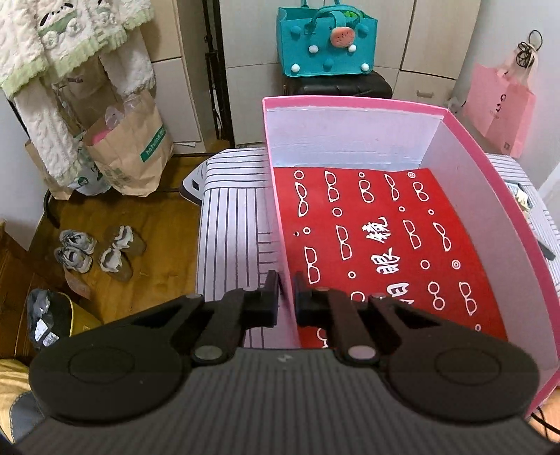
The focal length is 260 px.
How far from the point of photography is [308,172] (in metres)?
0.27

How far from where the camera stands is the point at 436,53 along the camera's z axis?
82.3cm

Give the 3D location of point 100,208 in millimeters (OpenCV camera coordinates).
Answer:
(-928, -39, 1089)

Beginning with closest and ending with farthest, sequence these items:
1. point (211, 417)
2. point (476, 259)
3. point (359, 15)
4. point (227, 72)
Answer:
point (211, 417), point (476, 259), point (359, 15), point (227, 72)

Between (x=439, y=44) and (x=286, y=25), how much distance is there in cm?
71.7

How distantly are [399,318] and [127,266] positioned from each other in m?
1.07

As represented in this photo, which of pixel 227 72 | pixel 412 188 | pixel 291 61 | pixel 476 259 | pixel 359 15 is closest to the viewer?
pixel 476 259

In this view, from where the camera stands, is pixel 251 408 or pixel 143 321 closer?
pixel 251 408

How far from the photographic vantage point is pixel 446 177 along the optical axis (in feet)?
0.85

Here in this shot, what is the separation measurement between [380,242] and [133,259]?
1.03 m

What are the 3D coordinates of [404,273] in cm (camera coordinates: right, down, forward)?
(10.9, 5.2, 21.4)

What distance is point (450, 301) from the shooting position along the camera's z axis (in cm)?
19.3

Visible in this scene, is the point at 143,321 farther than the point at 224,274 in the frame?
No

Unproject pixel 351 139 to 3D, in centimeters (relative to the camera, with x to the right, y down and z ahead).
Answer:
(7.0, -7.9, 25.7)

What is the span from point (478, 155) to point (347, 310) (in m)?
0.23

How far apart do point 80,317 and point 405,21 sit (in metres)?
1.55

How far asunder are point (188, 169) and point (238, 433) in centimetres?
130.4

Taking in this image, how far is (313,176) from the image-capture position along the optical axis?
0.27 meters

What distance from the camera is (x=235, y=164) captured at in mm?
316

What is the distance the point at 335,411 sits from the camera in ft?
0.13

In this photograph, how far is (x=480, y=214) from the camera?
0.21 metres

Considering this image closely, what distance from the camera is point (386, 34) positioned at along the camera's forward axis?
768 mm

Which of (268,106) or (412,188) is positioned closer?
(268,106)
